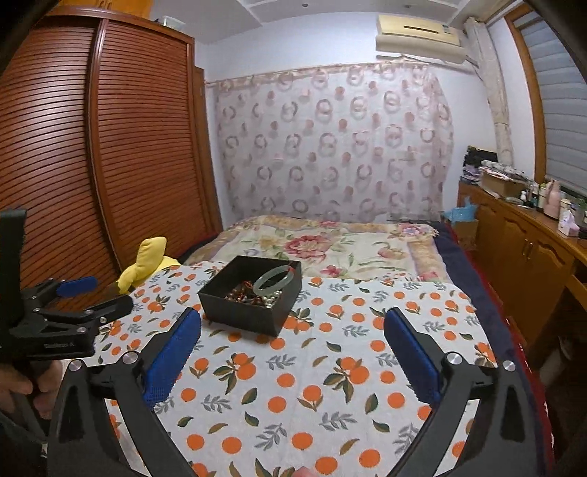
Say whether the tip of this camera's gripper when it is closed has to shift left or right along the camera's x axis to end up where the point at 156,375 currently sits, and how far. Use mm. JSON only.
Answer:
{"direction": "left", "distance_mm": 52}

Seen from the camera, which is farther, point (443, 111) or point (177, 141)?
point (443, 111)

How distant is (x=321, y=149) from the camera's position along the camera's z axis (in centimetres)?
195.6

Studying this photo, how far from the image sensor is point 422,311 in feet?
1.02

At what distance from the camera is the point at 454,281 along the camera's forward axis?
2.516ft

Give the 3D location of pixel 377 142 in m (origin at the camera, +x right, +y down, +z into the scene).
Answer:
(0.777, -0.954, 1.796)

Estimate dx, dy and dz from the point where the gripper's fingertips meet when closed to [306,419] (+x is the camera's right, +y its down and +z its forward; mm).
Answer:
(14, 146, 59)

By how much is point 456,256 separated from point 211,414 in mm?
1197

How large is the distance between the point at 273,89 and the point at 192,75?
3.270ft

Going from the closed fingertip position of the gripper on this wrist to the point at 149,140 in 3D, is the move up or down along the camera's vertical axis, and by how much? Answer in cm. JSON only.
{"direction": "up", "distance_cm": 56.2}

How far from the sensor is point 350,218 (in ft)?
7.10

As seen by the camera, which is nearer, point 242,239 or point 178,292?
point 178,292

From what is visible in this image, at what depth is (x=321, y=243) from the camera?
125.1 cm

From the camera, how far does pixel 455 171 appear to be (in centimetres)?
168.1

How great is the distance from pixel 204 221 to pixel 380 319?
4.288ft

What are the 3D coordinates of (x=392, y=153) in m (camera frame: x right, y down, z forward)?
(0.910, -0.854, 1.796)

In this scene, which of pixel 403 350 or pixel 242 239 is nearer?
pixel 403 350

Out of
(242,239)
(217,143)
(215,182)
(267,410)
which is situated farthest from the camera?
(215,182)

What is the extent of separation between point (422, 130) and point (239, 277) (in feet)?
6.75

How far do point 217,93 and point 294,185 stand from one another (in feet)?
4.41

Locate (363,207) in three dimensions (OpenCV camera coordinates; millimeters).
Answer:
(685, -382, 2084)

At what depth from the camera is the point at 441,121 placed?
149.8 cm

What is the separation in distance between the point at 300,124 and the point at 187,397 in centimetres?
216.1

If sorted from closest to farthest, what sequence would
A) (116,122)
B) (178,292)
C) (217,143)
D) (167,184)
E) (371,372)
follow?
(371,372) < (178,292) < (116,122) < (167,184) < (217,143)

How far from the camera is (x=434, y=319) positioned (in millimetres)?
292

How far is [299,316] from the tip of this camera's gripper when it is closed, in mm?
228

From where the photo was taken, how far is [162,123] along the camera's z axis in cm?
91.7
